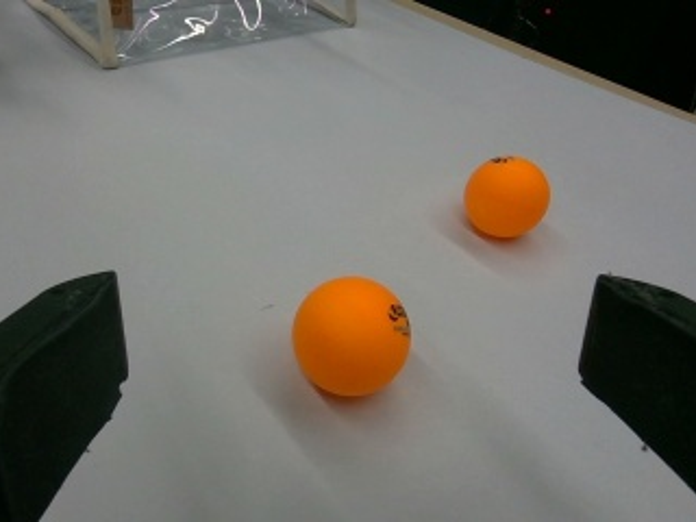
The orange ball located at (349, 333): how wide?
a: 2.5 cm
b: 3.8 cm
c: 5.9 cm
b
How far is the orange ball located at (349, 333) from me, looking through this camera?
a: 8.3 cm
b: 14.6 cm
b
